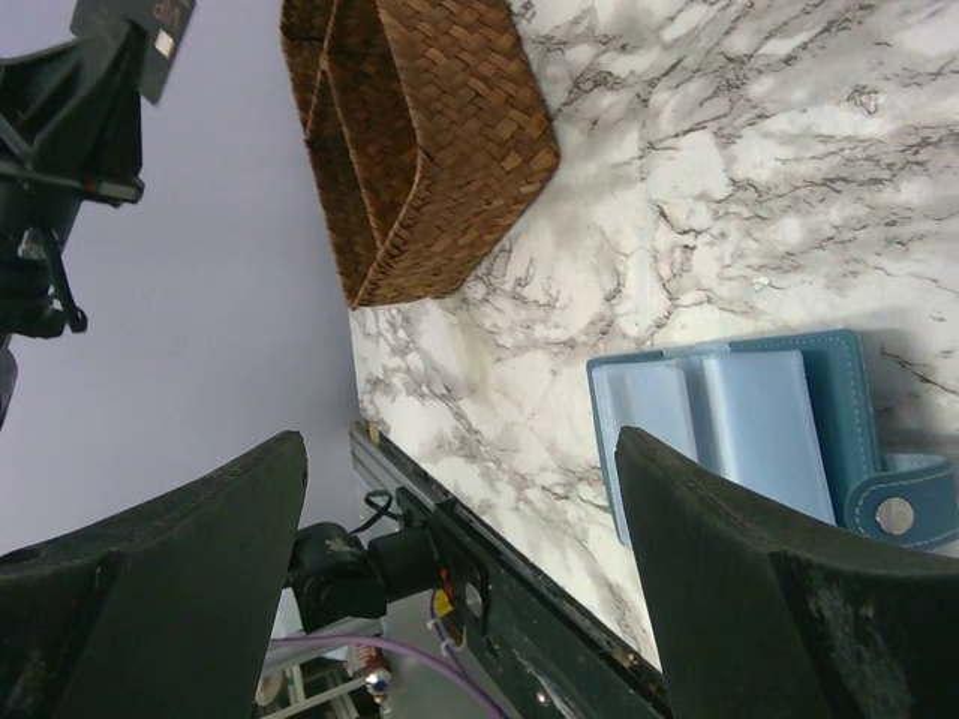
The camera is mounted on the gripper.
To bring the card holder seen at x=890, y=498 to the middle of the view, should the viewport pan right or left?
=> Right
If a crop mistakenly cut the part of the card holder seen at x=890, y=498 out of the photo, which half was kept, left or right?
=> Left
